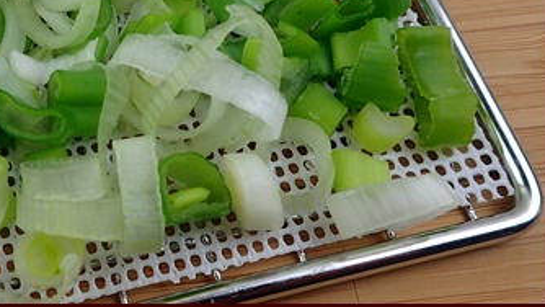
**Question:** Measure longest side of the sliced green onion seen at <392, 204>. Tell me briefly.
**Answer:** Best guess, 0.8 inches.

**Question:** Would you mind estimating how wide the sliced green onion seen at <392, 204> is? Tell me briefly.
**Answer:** Maybe 0.3 inches.

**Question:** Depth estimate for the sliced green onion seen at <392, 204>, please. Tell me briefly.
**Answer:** Estimated at 9.1 inches.

